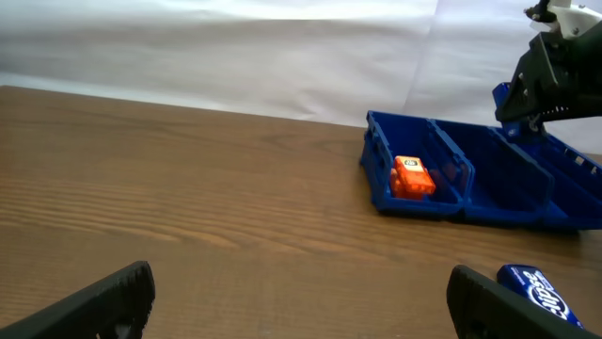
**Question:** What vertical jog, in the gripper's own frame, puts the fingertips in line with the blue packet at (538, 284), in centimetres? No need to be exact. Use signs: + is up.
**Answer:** -15

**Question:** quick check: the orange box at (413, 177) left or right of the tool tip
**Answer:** right

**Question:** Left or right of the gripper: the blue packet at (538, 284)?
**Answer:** right

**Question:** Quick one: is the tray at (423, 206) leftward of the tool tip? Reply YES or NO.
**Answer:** NO

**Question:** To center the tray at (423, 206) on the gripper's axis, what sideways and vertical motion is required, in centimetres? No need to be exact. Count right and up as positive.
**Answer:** 14, -13

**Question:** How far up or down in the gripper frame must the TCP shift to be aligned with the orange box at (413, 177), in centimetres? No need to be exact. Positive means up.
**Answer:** -11

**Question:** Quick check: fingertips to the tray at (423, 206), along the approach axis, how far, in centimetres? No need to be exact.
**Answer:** 25

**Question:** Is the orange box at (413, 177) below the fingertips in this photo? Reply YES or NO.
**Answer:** NO

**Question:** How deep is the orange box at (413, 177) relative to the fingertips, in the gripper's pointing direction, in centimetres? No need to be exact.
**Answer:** 29

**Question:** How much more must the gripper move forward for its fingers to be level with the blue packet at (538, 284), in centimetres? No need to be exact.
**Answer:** 15

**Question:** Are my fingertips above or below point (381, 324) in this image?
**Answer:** above

